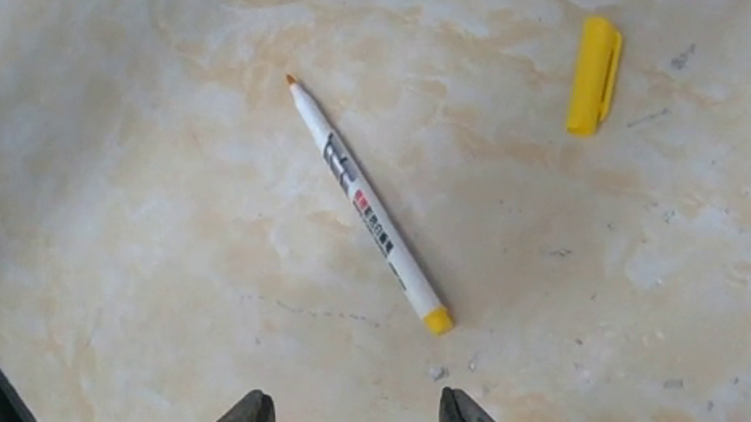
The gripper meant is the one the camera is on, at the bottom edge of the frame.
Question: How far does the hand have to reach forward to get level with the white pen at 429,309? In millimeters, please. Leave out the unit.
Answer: 91

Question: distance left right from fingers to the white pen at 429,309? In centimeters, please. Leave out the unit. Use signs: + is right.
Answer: +2.5

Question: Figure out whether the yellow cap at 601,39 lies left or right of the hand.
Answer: right

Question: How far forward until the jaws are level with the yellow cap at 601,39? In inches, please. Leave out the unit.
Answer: 6.1

